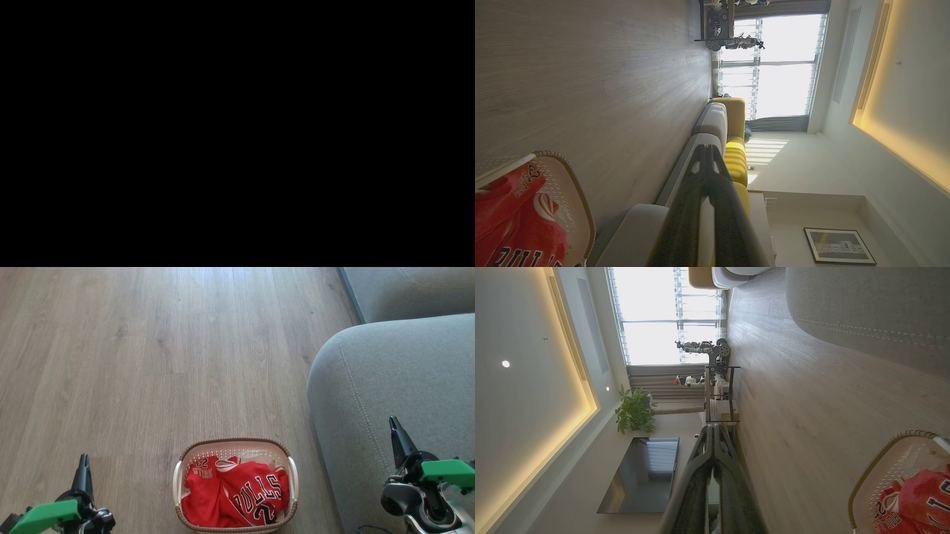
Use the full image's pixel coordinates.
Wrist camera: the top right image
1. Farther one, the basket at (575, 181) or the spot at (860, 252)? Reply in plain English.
Comparing how far the basket at (575, 181) and the spot at (860, 252) are from the camera, the farther is the spot at (860, 252).
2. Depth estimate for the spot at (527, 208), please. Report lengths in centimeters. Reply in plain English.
The distance between the lens and the spot at (527, 208) is 33.7 cm.
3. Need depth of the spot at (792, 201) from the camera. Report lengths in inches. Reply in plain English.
Seen from the camera, the spot at (792, 201) lies at a depth of 101.5 in.
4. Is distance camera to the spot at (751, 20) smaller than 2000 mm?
No.
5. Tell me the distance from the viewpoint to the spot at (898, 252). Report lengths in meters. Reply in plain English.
Along the camera's viewing axis, the spot at (898, 252) is 1.950 m out.
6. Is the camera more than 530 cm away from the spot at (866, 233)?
No.
